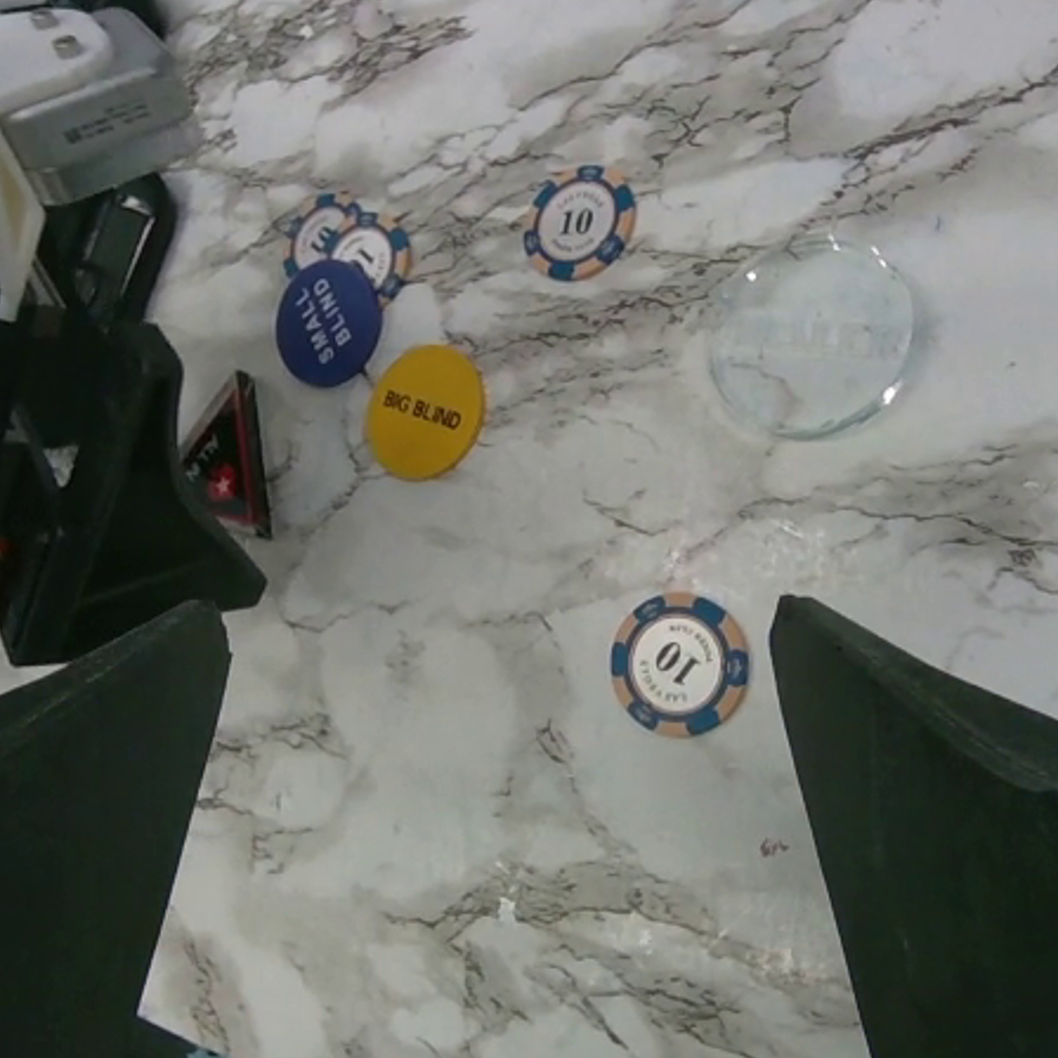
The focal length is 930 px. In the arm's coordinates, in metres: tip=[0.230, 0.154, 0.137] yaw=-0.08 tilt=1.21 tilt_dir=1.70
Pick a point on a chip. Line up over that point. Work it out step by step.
Chip: pixel (678, 650)
Where the gripper would land: (733, 680)
Offset right in the picture ~ -0.015 m
Offset up in the picture ~ 0.009 m
Picture right, in the arm's axes = (cos(yaw), sin(yaw)) = (cos(-0.08), sin(-0.08)) = (0.997, -0.080)
Picture up, in the arm's axes = (-sin(yaw), cos(yaw)) = (0.080, 0.997)
Move = offset right * picture right + offset up * picture up = -0.015 * (0.997, -0.080) + 0.009 * (0.080, 0.997) = (-0.014, 0.010) m
Target = tip + move = (0.230, 0.154) + (-0.014, 0.010) = (0.216, 0.164) m
Distance to move = sqrt((-0.014)**2 + 0.010**2) = 0.017 m
Lined up before moving (within 0.02 m)? 0.017 < 0.02, so yes
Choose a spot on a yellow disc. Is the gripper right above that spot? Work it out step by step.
Yellow disc: pixel (426, 412)
Where the gripper would land: (733, 680)
Offset right in the picture ~ -0.100 m
Offset up in the picture ~ 0.096 m
Picture right, in the arm's axes = (cos(yaw), sin(yaw)) = (cos(-0.08), sin(-0.08)) = (0.997, -0.080)
Picture up, in the arm's axes = (-sin(yaw), cos(yaw)) = (0.080, 0.997)
Move = offset right * picture right + offset up * picture up = -0.100 * (0.997, -0.080) + 0.096 * (0.080, 0.997) = (-0.092, 0.104) m
Target = tip + move = (0.230, 0.154) + (-0.092, 0.104) = (0.138, 0.258) m
Distance to move = sqrt((-0.092)**2 + 0.104**2) = 0.139 m
Lined up (within 0.02 m)? 0.139 >= 0.02, so no
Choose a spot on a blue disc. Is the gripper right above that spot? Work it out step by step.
Blue disc: pixel (331, 308)
Where the gripper would land: (733, 680)
Offset right in the picture ~ -0.139 m
Offset up in the picture ~ 0.143 m
Picture right, in the arm's axes = (cos(yaw), sin(yaw)) = (cos(-0.08), sin(-0.08)) = (0.997, -0.080)
Picture up, in the arm's axes = (-sin(yaw), cos(yaw)) = (0.080, 0.997)
Move = offset right * picture right + offset up * picture up = -0.139 * (0.997, -0.080) + 0.143 * (0.080, 0.997) = (-0.127, 0.154) m
Target = tip + move = (0.230, 0.154) + (-0.127, 0.154) = (0.103, 0.308) m
Distance to move = sqrt((-0.127)**2 + 0.154**2) = 0.200 m
Lined up (within 0.02 m)? 0.200 >= 0.02, so no
